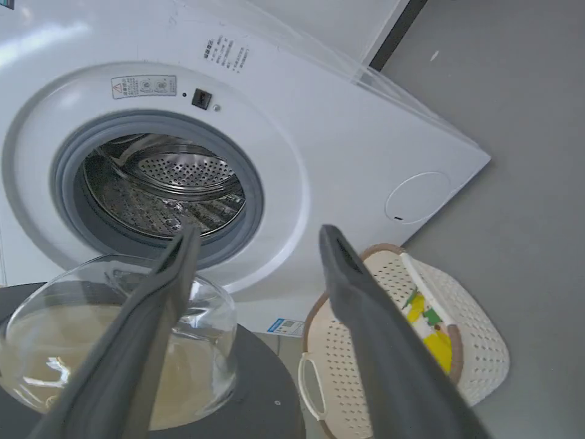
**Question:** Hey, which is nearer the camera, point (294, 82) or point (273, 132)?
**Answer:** Point (294, 82).

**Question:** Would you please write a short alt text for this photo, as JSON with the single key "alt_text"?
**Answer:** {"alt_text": "A white front-loading washing machine with its door open, next to a basket on a grey floor"}

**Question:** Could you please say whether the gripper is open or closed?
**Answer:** The gripper is open.

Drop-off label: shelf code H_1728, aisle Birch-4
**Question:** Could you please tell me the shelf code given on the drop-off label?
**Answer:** The shelf code is H_1728.

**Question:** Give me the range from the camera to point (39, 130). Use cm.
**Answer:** About 35.6 centimetres.

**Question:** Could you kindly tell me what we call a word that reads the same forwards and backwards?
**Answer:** A word that reads the same forwards and backwards is called a palindrome.

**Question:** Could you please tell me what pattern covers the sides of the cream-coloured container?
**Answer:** Rows of small holes

